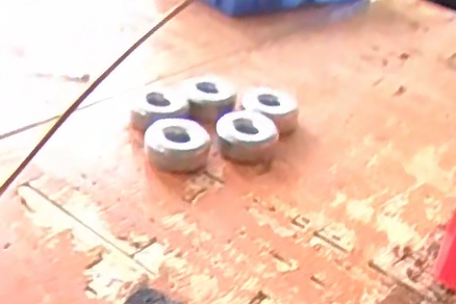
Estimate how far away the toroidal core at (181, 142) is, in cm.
70.0
